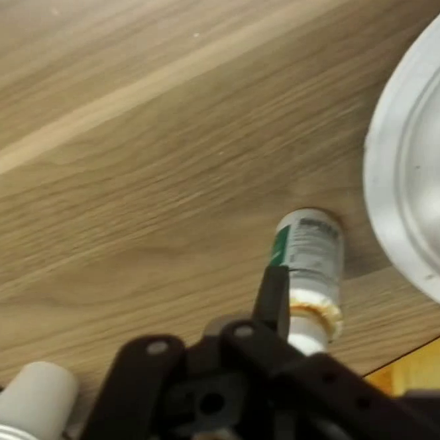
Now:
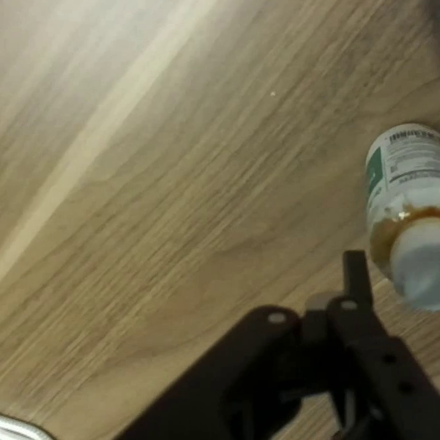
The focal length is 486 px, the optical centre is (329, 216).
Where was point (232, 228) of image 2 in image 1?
[155, 235]
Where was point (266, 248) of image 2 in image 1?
[178, 257]
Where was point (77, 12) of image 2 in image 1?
[81, 39]
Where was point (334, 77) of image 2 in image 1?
[273, 159]
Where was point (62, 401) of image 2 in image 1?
out of view
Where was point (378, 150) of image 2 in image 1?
[288, 226]
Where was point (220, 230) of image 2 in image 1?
[145, 232]
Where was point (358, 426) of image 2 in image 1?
on the gripper
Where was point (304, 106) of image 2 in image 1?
[243, 170]
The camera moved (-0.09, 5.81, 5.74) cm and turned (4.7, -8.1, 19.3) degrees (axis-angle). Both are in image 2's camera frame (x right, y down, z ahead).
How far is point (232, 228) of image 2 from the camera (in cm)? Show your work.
In image 1: (155, 235)
Lens distortion: small
With the camera's turn undone = (155, 235) rotated by (-4.7, 8.1, -19.3) degrees = (249, 317)
Parallax in y = 317 − 228 = 89 px
Pixels from centre = 317 − 216 = 101 px
Depth = (focal length × move down − pixels from centre × move ahead) ÷ parallax = (486 × 5.81 − 101 × 5.74) ÷ 89 = (2823.66 − 579.74) ÷ 89 = 2243.92 ÷ 89 = 25.2 cm
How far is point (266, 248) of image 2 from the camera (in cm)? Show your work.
In image 1: (178, 257)
Lens distortion: small
With the camera's turn undone = (178, 257) rotated by (-4.7, 8.1, -19.3) degrees = (276, 331)
Parallax in y = 331 − 248 = 83 px
Pixels from centre = 331 − 216 = 115 px
Depth = (focal length × move down − pixels from centre × move ahead) ÷ parallax = (486 × 5.81 − 115 × 5.74) ÷ 83 = (2823.66 − 660.1) ÷ 83 = 2163.56 ÷ 83 = 26.1 cm
